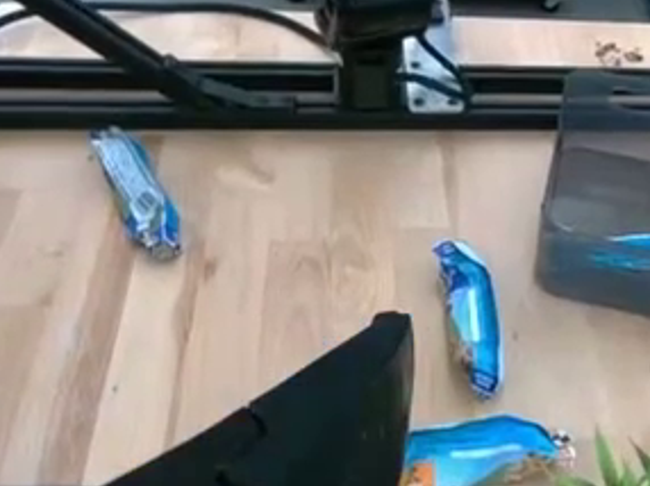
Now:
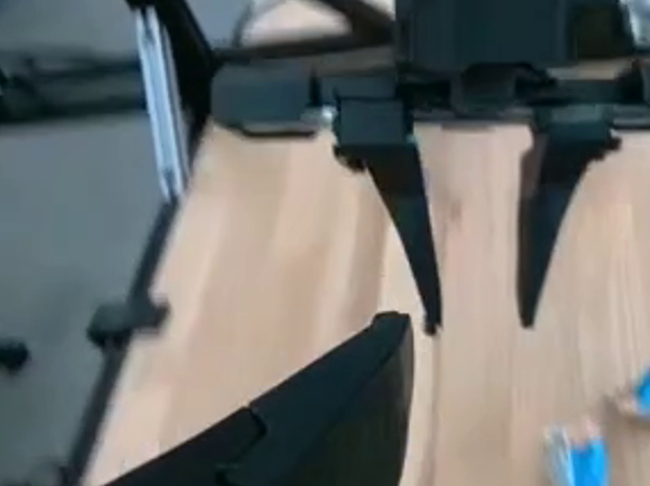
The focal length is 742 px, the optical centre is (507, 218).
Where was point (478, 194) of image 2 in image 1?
[235, 250]
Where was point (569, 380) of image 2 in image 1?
hidden
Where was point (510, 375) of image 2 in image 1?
hidden
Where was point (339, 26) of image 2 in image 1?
[93, 54]
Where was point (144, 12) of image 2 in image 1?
out of view
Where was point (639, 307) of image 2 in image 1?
hidden
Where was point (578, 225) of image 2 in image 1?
[338, 290]
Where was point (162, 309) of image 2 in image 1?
out of view
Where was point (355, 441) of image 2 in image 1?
on the gripper
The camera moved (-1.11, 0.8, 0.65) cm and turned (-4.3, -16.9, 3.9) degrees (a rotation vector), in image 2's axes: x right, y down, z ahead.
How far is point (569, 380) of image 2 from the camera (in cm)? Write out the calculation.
Same point in image 1: hidden, so can't triangulate
Depth ~ 47.3 cm
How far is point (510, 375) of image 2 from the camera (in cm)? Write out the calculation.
Same point in image 1: hidden, so can't triangulate
Depth ~ 48.1 cm
